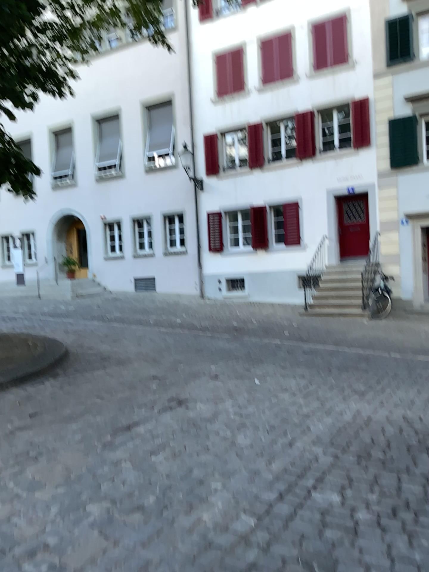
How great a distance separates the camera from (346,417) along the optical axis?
14.3 ft

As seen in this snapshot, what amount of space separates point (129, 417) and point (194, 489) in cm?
146

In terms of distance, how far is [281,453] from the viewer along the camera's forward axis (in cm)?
347

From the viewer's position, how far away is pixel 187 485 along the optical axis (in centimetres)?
291

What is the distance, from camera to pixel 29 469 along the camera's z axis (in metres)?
3.11

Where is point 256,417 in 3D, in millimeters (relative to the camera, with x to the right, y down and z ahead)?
(391, 1244, 4293)

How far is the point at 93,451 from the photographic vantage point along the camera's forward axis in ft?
11.2

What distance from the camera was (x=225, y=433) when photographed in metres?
3.86

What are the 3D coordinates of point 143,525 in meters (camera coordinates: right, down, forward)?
(-0.36, 1.26, 2.44)

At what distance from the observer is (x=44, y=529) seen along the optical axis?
239cm

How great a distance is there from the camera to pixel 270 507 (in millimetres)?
2662

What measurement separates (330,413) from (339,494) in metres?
1.67

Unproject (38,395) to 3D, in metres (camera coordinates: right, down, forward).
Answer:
(-1.76, 1.16, 4.77)

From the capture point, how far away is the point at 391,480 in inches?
120
